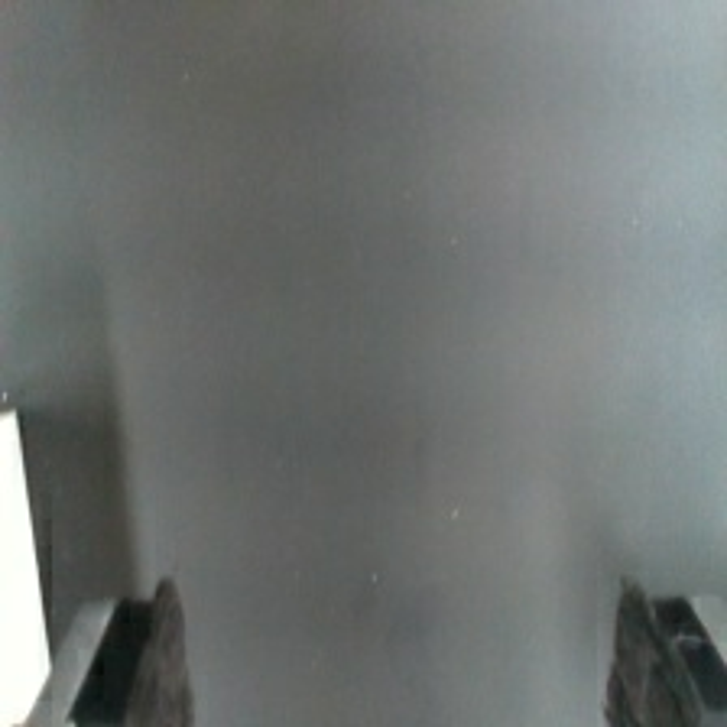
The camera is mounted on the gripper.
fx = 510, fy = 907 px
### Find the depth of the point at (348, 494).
The scene depth at the point at (348, 494) is 16.1cm.

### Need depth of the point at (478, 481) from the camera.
The camera is separated from the point at (478, 481) by 16.1cm.

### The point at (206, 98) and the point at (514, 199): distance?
A string stretched from the point at (206, 98) to the point at (514, 199) would measure 9.0cm.

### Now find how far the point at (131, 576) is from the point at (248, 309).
The distance from the point at (248, 309) to the point at (131, 576) is 6.3cm.

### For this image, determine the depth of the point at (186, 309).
The point at (186, 309) appears at a camera distance of 15.4cm.

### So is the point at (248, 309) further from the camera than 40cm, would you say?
No

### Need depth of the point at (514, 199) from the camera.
The point at (514, 199) sits 14.9cm from the camera.

